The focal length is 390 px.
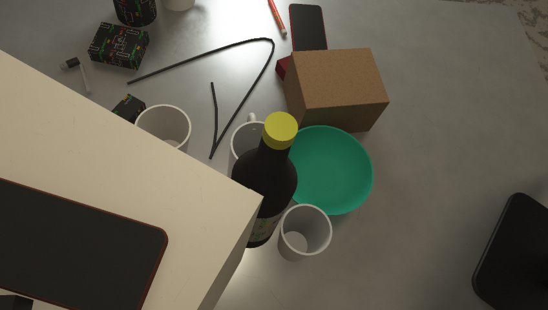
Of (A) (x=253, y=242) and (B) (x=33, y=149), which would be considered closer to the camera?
(B) (x=33, y=149)

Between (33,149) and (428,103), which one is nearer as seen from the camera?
(33,149)

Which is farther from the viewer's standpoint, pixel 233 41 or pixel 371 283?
pixel 233 41

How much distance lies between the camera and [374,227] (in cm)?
64.2

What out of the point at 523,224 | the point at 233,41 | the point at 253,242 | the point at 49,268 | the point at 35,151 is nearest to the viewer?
the point at 49,268

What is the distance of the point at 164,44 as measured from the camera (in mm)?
743

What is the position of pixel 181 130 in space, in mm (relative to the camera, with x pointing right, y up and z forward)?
(-144, 39, 618)

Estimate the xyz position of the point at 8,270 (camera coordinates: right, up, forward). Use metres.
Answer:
(-0.190, -0.083, 0.282)

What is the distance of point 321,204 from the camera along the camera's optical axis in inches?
25.05

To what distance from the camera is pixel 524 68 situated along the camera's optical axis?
0.856 meters

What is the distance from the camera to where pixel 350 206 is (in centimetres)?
61.1

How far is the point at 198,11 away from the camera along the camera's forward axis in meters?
0.792

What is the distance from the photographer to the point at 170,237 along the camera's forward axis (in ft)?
1.041

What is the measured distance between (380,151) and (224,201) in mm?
441

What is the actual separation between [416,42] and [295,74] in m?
0.348

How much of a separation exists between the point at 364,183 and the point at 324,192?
0.065 m

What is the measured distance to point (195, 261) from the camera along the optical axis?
0.312 metres

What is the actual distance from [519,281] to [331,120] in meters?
0.392

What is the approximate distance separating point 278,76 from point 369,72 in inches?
6.90

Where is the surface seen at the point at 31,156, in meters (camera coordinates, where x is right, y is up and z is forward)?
(-0.203, -0.001, 0.330)

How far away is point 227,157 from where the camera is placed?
658 millimetres

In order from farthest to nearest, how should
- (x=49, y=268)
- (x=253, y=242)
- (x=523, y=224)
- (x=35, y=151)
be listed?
(x=523, y=224) > (x=253, y=242) > (x=35, y=151) > (x=49, y=268)

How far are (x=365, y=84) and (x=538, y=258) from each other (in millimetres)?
403
